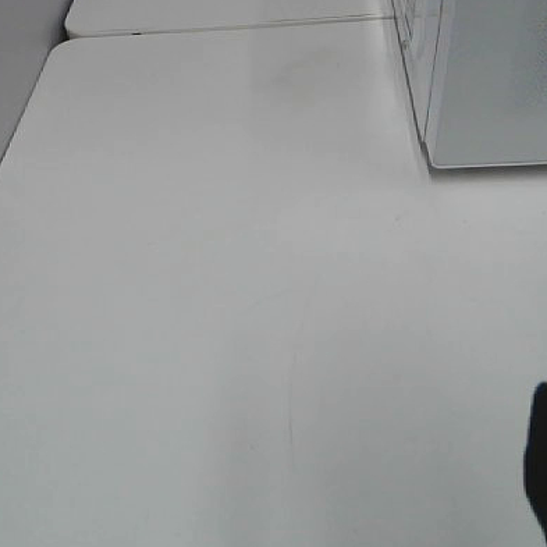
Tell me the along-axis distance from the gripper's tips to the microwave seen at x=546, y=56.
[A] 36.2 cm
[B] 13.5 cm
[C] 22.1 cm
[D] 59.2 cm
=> A
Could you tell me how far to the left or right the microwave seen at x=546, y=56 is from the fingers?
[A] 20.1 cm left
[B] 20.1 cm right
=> B
